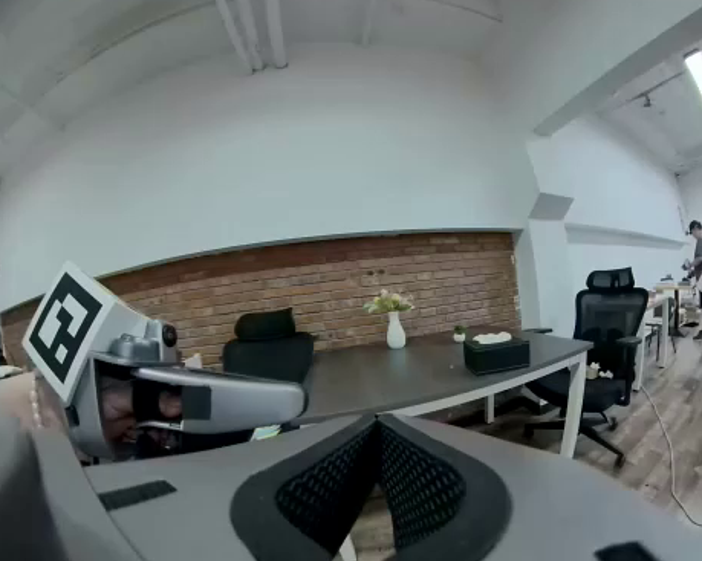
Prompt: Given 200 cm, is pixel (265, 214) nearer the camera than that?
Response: yes

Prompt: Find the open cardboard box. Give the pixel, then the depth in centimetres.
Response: I can't find the open cardboard box in this picture.

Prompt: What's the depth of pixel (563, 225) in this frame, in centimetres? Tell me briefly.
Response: 134 cm or so.

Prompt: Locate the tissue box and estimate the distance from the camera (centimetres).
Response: (494, 352), 63 cm

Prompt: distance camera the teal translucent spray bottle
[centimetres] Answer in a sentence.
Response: The camera can't see the teal translucent spray bottle from here.

